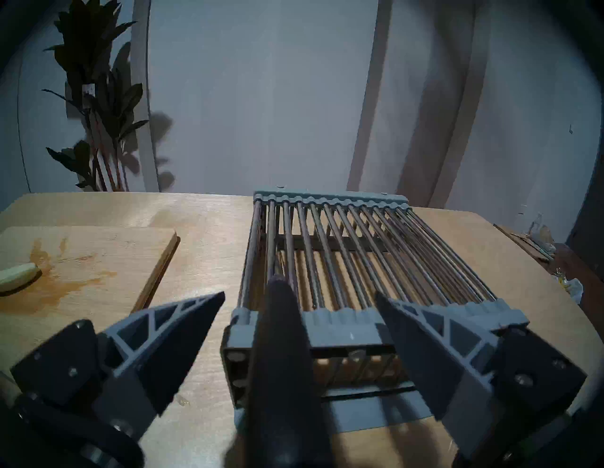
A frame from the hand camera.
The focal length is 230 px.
what's the real distance the spot at column 438, row 154 to the spot at column 205, row 278
Answer:
~1.89 metres.
Which lies at a shorter distance from the camera: the spot at column 233, row 200 or the spot at column 438, row 154?
Answer:
The spot at column 233, row 200.
Could you check which is nearer to the camera, the spot at column 465, row 72 or the spot at column 437, row 399?
Answer:
The spot at column 437, row 399.
Depth to the spot at column 269, row 128, please.
Answer:
~1.43 metres.
Checking: how far is the spot at column 205, row 278 from my camera right now?
Answer:
~0.27 metres.
what is distance between the spot at column 465, row 72 and the spot at column 269, row 128
Answer:
~1.42 metres.
